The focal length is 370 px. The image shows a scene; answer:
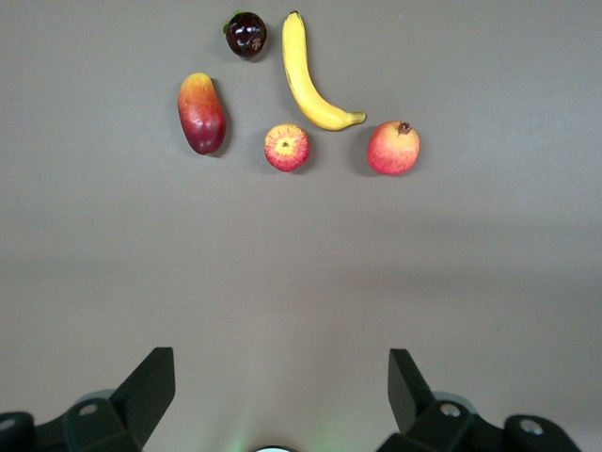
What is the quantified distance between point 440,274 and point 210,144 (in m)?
0.433

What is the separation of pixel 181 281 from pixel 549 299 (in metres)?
0.637

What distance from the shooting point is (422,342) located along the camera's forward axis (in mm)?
639

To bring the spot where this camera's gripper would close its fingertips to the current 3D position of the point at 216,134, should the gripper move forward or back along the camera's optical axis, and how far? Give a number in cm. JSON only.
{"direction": "forward", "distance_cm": 39.1}

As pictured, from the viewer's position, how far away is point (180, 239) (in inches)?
24.76

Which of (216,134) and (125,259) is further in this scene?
(125,259)

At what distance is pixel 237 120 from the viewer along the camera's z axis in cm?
59.3

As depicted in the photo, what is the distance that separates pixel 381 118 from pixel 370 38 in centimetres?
12.3

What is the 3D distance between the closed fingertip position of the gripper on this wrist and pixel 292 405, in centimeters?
57.0

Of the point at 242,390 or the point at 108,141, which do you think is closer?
the point at 108,141

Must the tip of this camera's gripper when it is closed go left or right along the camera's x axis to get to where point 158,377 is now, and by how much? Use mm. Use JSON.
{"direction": "left", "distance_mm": 44}

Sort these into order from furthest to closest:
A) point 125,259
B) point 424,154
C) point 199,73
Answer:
point 125,259 > point 424,154 > point 199,73

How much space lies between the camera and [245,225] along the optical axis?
0.620 metres

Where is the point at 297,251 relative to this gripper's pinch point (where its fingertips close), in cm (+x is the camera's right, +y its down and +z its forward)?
(0.0, -2.5, 45.9)

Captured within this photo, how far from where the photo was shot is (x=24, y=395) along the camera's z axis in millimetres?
691

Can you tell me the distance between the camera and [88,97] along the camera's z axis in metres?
0.595

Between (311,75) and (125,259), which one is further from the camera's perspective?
(125,259)

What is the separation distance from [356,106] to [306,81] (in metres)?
0.093

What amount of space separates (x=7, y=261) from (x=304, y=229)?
1.755ft

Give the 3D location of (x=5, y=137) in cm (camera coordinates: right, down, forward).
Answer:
(-50.5, -15.6, 61.1)

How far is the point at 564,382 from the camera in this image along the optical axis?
639 millimetres

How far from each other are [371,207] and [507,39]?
329 mm

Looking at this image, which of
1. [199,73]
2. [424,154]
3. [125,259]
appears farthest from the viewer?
[125,259]

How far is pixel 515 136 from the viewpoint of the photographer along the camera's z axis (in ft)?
1.890

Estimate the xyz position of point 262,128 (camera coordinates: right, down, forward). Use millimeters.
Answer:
(-67, -165, 593)

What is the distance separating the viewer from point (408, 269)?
61.9cm

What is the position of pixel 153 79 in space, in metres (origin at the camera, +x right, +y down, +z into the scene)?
(-0.243, -0.244, 0.587)
